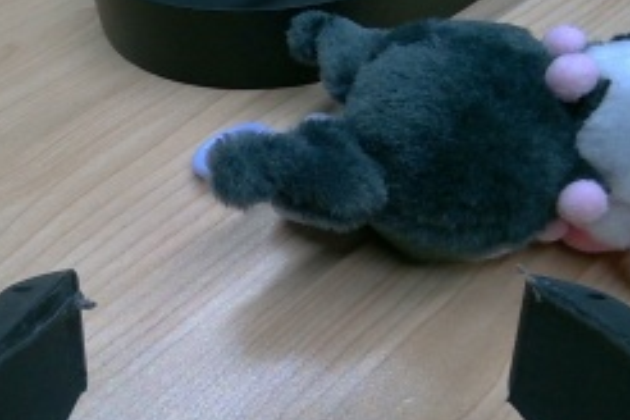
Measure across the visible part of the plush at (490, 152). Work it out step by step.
Real size ≈ 5.7 cm
Edges: (486, 258), (497, 25)
Size in pixels = sqrt((497 - 486)^2 + (258 - 25)^2) = 233 px
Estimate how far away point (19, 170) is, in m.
0.193
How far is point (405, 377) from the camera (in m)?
0.135
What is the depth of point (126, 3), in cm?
20.6
